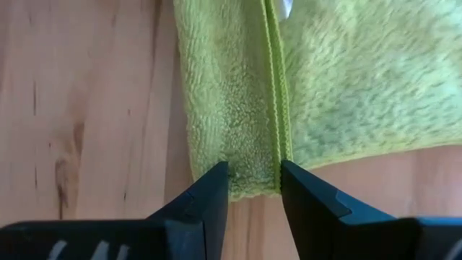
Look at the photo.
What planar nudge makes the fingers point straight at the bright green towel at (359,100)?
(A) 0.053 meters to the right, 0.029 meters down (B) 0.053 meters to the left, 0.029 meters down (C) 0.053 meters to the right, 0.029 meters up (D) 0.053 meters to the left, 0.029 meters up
C
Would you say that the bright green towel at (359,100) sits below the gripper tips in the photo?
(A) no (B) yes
A
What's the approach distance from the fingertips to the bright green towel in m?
0.019 meters
